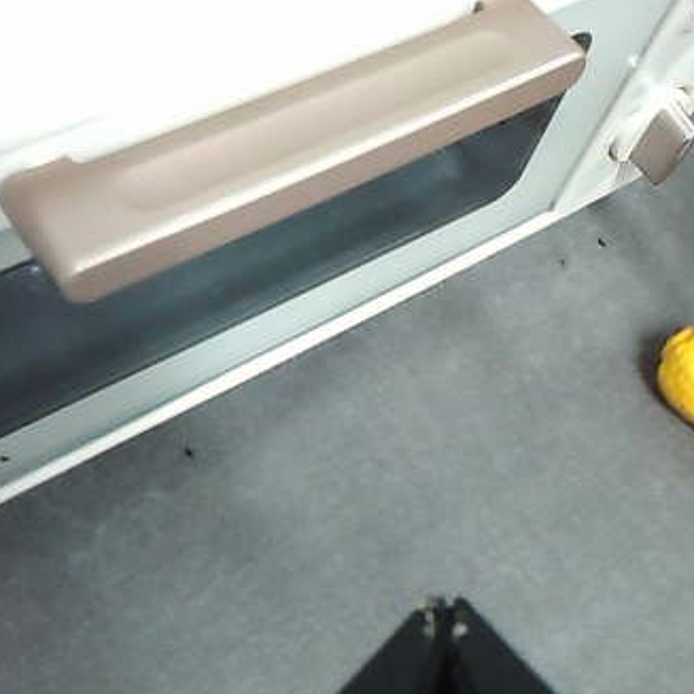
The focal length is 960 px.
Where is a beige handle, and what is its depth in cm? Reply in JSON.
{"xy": [119, 217], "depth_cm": 18.8}
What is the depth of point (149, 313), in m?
0.28
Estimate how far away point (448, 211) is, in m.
0.34
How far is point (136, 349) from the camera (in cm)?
29.1
